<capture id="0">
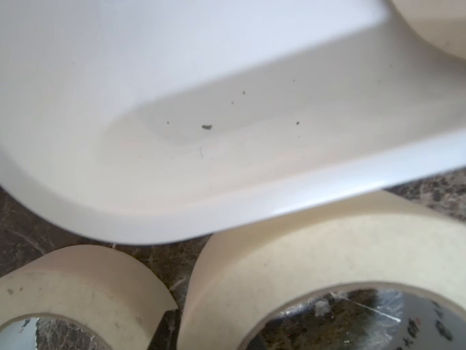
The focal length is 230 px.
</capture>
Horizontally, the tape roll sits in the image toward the left.
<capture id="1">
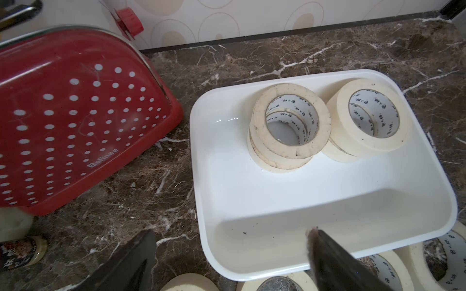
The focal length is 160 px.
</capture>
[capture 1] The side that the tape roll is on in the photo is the right.
